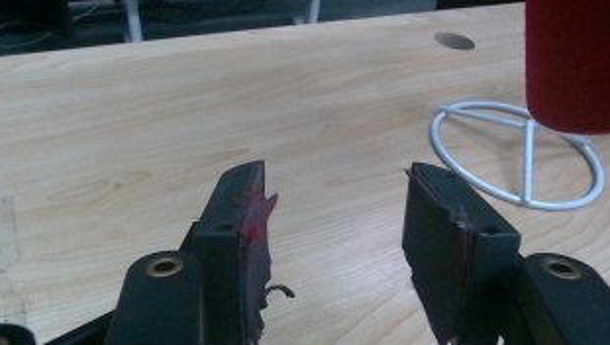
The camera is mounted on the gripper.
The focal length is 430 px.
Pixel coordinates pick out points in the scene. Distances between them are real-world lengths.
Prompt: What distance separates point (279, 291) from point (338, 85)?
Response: 23.2cm

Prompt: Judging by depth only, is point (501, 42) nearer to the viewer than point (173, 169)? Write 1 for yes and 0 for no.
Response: 0

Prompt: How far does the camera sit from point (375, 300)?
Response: 22.8cm

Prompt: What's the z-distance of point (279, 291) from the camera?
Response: 22.5cm

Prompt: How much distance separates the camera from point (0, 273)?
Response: 21.3cm

